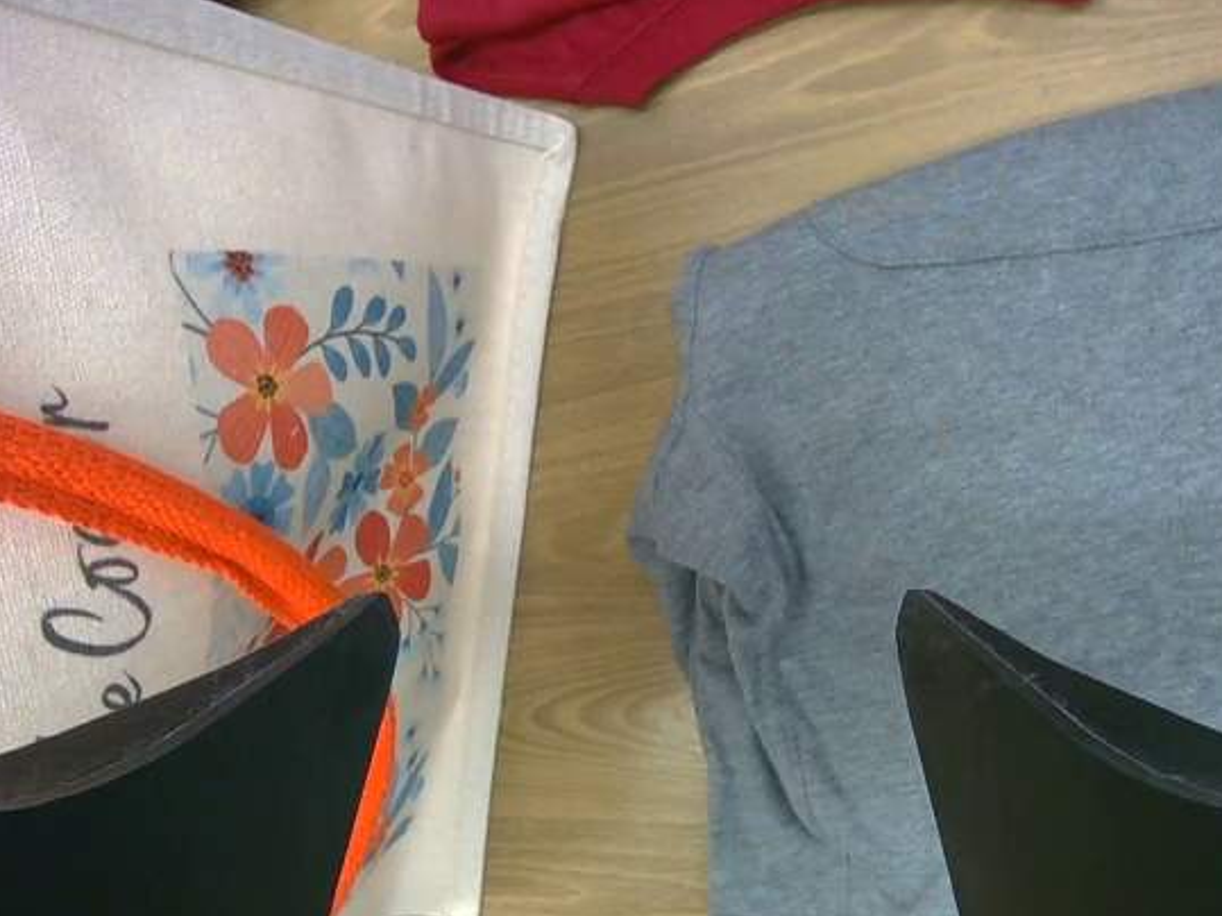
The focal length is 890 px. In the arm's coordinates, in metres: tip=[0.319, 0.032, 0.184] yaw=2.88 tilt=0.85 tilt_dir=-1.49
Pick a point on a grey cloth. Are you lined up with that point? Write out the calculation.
Grey cloth: pixel (1062, 377)
Going straight down, the gripper lands at: (823, 517)
Offset right in the picture ≈ 0.070 m
Offset up in the picture ≈ 0.043 m
Picture right, in the arm's axes = (cos(yaw), sin(yaw)) = (cos(2.88), sin(2.88)) = (-0.966, 0.259)
Picture up, in the arm's axes = (-sin(yaw), cos(yaw)) = (-0.259, -0.966)
Move = offset right · picture right + offset up · picture up = 0.070 · (-0.966, 0.259) + 0.043 · (-0.259, -0.966) = (-0.079, -0.023) m
Target = tip + move = (0.319, 0.032) + (-0.079, -0.023) = (0.240, 0.009) m
Length of the move = √((-0.079)² + (-0.023)²) = 0.082 m
Lined up (within 0.02 m)? 0.082 ≥ 0.02, so no
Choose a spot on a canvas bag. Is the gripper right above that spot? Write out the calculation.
Canvas bag: pixel (250, 252)
Going straight down, the gripper lands at: (823, 517)
Offset right in the picture ≈ -0.110 m
Offset up in the picture ≈ 0.072 m
Picture right, in the arm's axes = (cos(yaw), sin(yaw)) = (cos(2.88), sin(2.88)) = (-0.966, 0.259)
Picture up, in the arm's axes = (-sin(yaw), cos(yaw)) = (-0.259, -0.966)
Move = offset right · picture right + offset up · picture up = -0.110 · (-0.966, 0.259) + 0.072 · (-0.259, -0.966) = (0.088, -0.098) m
Target = tip + move = (0.319, 0.032) + (0.088, -0.098) = (0.407, -0.066) m
Length of the move = √(0.088² + (-0.098)²) = 0.132 m
Lined up (within 0.02 m)? 0.132 ≥ 0.02, so no
